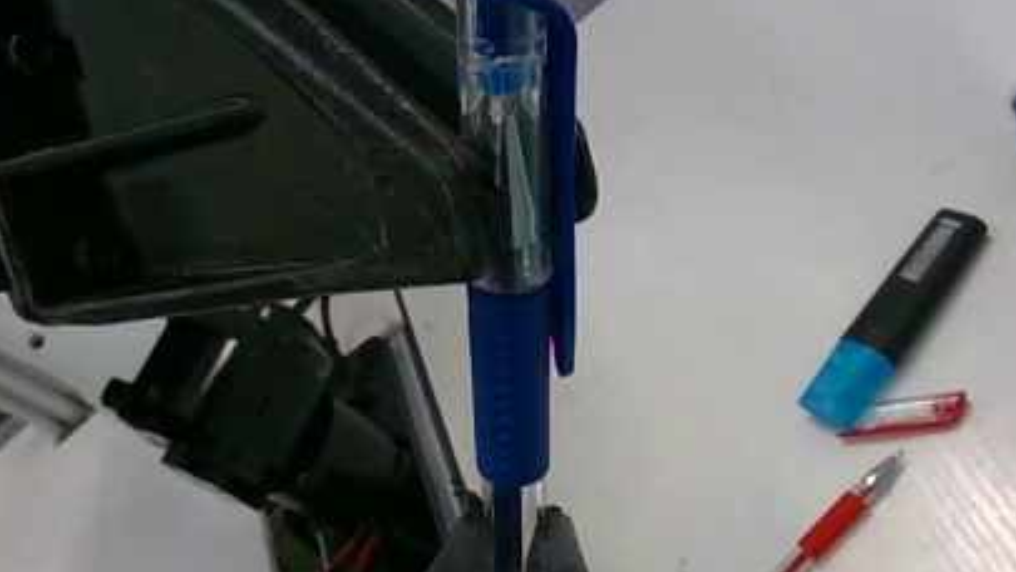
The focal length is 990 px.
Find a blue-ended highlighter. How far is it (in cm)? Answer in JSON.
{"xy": [916, 289], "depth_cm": 39.7}
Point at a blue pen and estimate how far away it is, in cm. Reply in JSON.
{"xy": [515, 28], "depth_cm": 9.9}
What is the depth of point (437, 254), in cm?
11.0
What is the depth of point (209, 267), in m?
0.14
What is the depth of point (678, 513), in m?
0.43
